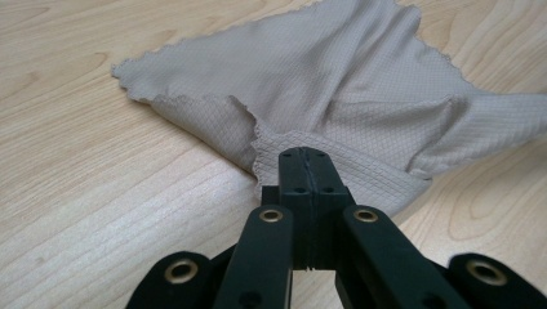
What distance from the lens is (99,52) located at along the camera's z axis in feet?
0.627

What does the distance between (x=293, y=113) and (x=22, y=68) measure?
6.87 inches

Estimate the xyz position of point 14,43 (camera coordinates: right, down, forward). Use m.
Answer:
(-0.173, -0.075, 0.186)

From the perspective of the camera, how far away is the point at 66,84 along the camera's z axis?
0.175m

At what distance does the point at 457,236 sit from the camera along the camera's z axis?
158 mm

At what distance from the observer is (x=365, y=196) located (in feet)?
0.456

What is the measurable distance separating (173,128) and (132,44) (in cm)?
8.0

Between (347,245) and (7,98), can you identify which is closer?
(347,245)

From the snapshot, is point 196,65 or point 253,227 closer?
point 253,227

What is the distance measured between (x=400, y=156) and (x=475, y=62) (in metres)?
0.137

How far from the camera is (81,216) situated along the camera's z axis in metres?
0.139

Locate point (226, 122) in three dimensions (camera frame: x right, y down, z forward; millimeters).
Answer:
(-27, -18, 158)

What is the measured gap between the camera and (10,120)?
159 millimetres

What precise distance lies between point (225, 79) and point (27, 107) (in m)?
0.118

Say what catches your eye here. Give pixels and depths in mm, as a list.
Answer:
- cloth (336, 83): 185 mm

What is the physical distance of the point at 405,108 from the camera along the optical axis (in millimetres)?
175

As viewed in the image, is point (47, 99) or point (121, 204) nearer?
point (121, 204)

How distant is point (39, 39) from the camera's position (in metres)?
0.190
